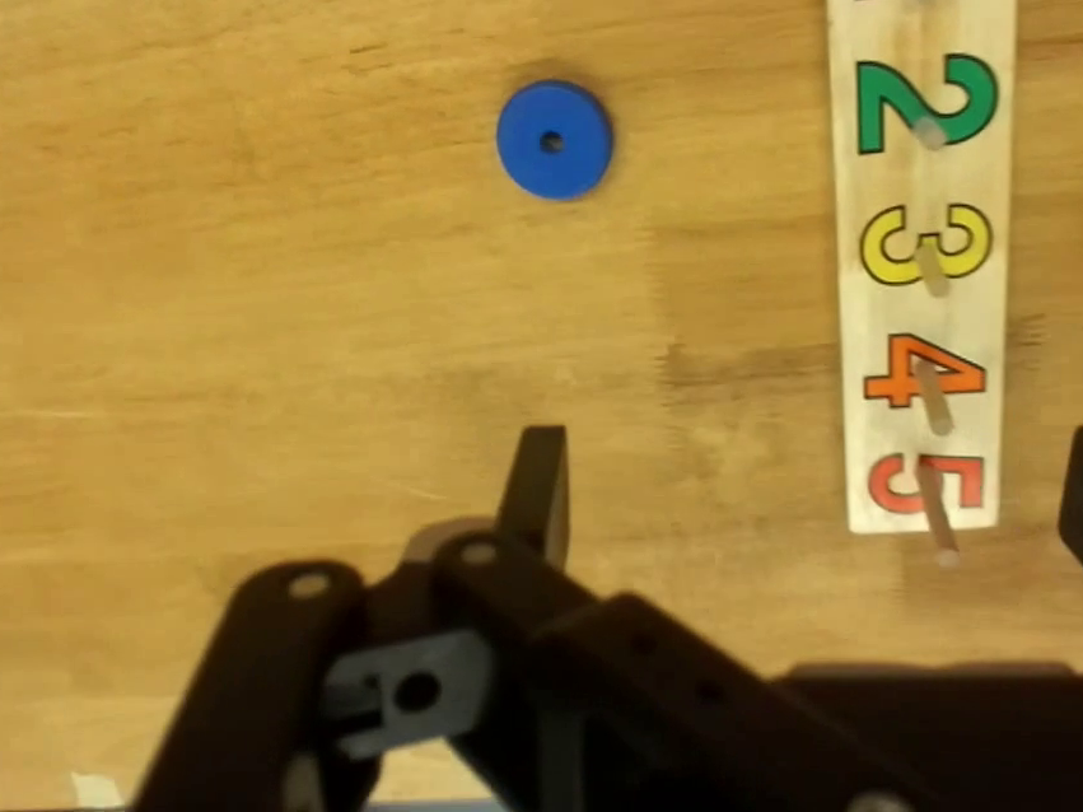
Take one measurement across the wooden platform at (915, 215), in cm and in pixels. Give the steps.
Real size ≈ 5.6 cm
Edge pixels: (835, 215), (1009, 215)
Size in pixels = 1009 - 835 = 174 px
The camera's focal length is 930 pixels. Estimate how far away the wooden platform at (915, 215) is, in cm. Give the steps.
Distance = focal length × real size / size in pixels = 930 × 5.6 / 174 = 29.9 cm
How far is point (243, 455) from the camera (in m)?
0.384
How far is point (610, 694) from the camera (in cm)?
8.4
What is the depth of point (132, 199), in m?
0.341
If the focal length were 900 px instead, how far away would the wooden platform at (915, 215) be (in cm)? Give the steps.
Distance = focal length × real size / size in pixels = 900 × 5.6 / 174 = 29.0 cm
